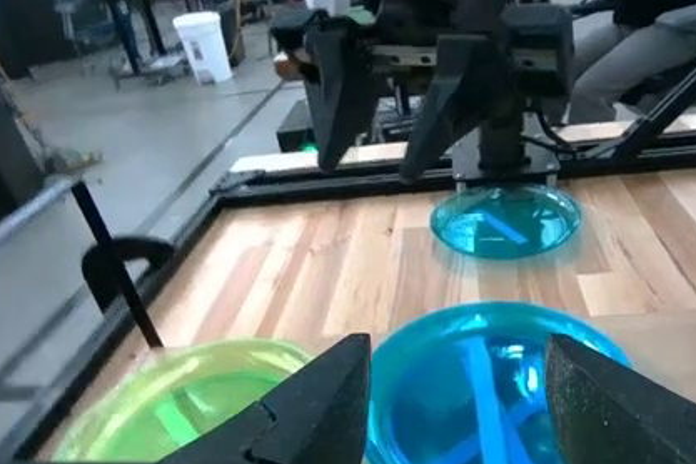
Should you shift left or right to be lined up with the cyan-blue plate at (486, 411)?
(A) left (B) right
(B)
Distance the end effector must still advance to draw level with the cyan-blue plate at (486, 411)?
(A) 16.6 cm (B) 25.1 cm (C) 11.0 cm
(A)
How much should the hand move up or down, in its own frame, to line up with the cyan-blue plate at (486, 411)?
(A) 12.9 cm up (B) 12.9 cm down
(B)
